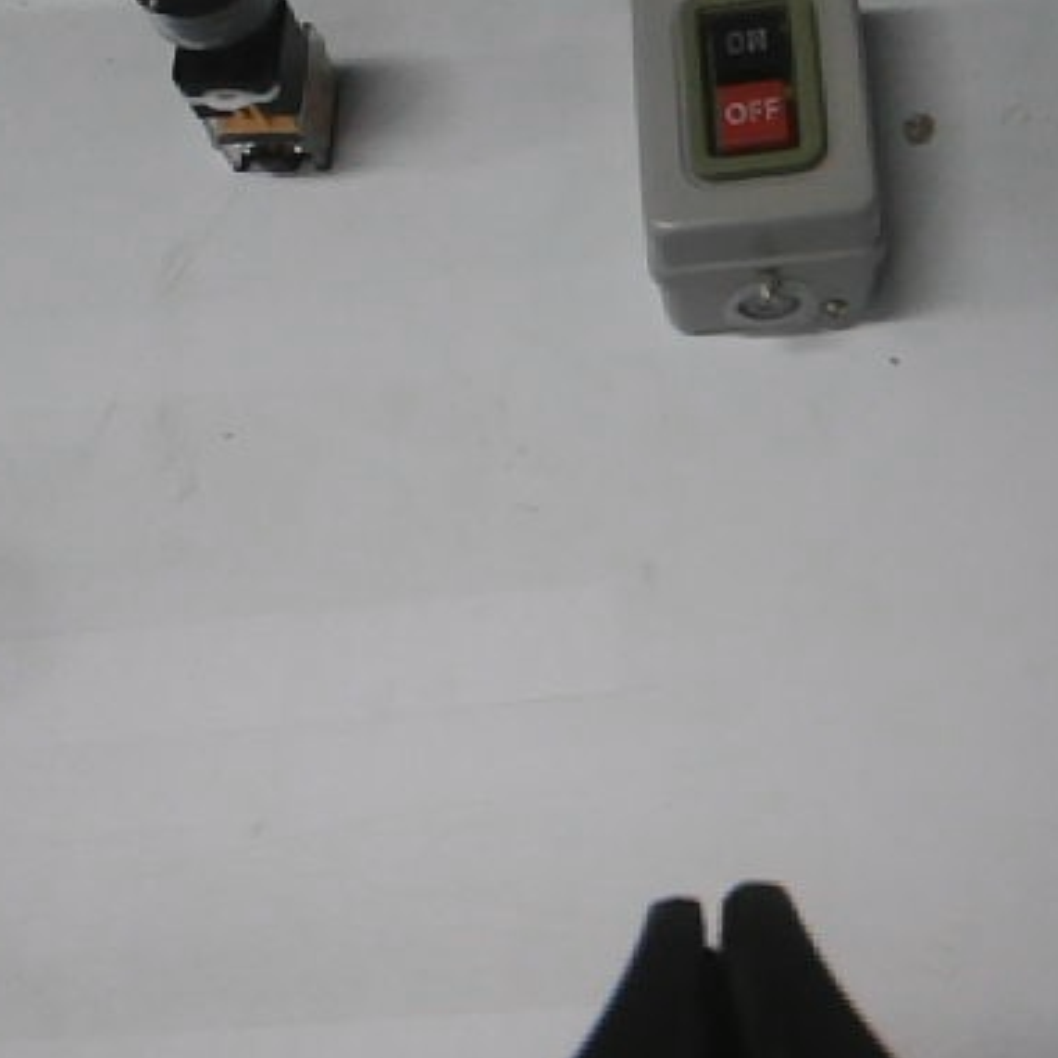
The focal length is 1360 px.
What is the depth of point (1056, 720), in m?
0.33
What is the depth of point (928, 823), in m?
0.33
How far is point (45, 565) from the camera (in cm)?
36.7
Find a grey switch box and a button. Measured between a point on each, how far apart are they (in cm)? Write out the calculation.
Grey switch box: pixel (762, 212), depth ≈ 32.8 cm
Button: pixel (756, 118), depth ≈ 33.3 cm
Offset in the image plane ≈ 2.4 cm
Depth offset = 33.3 - 32.8 = 0.5 cm
Distance = √(offset in the image plane² + depth offset²) = √(2.4² + 0.5²) = 2.5 cm
